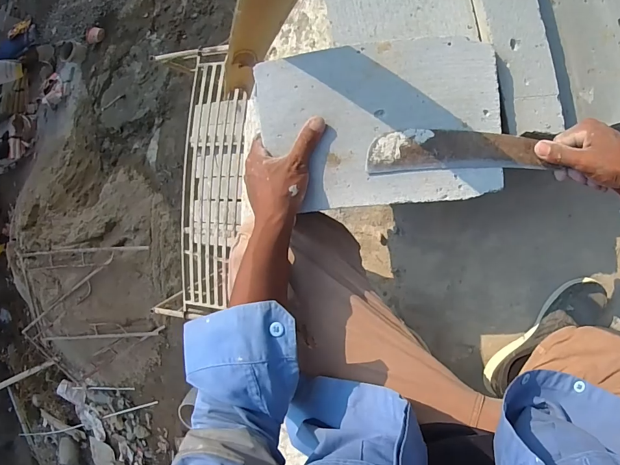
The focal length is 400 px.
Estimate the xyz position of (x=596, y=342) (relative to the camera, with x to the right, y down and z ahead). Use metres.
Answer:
(0.419, 0.154, 0.461)

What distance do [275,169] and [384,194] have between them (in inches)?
5.21

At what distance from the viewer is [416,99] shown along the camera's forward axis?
0.432m

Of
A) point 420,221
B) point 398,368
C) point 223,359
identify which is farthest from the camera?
point 420,221

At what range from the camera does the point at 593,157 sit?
33.4 cm

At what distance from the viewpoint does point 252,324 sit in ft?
1.242

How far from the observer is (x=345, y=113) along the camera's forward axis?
45.9 cm

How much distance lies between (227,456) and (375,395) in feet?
0.621

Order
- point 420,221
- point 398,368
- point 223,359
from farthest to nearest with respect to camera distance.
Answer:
point 420,221 > point 398,368 > point 223,359

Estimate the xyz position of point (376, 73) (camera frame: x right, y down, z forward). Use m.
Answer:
(0.068, -0.190, 0.442)

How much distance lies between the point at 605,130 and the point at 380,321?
35.4cm

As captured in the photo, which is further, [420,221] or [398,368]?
[420,221]

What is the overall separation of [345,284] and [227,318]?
0.563ft

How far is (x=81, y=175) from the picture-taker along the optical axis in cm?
431.6

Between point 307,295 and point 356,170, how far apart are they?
0.532 feet

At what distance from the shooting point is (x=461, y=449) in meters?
0.320

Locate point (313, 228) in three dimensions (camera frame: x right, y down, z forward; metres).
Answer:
(0.005, -0.005, 0.542)

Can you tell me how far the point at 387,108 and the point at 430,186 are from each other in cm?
10.5

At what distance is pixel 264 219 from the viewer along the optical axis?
447 mm

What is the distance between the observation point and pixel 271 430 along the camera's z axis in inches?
13.88

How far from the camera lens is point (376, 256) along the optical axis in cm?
70.1

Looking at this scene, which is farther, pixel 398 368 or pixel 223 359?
pixel 398 368
